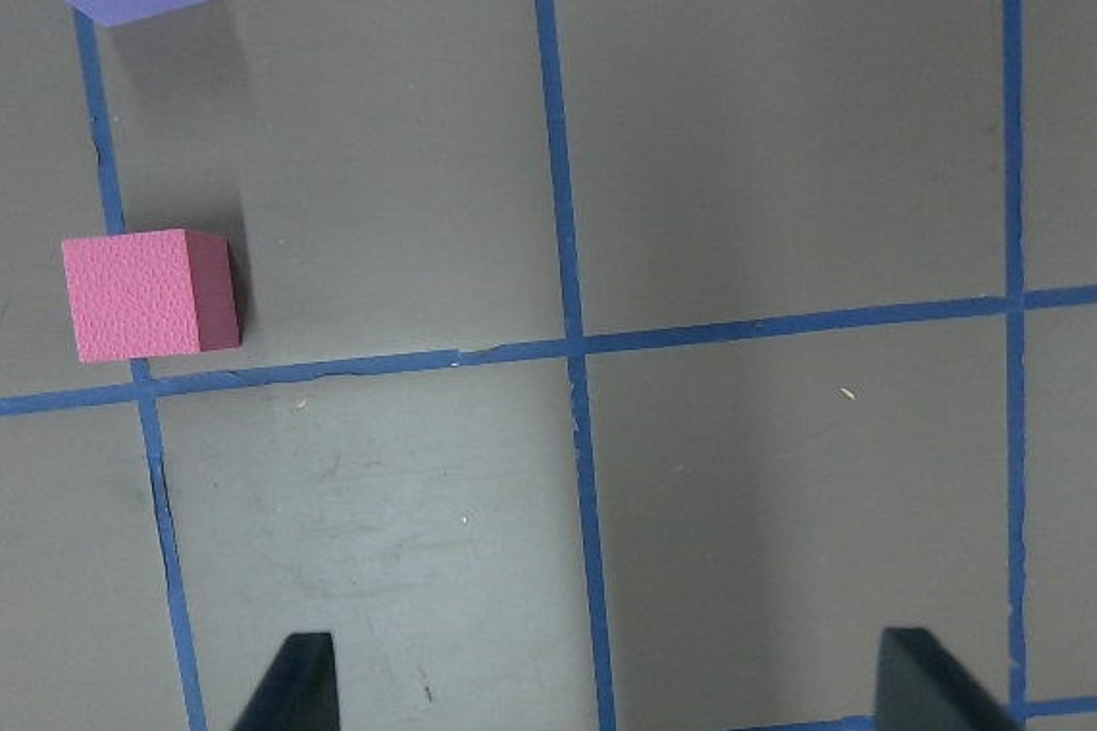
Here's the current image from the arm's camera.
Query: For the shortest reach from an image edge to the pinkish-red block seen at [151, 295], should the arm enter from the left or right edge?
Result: Left.
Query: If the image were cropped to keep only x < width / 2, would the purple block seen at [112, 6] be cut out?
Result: No.
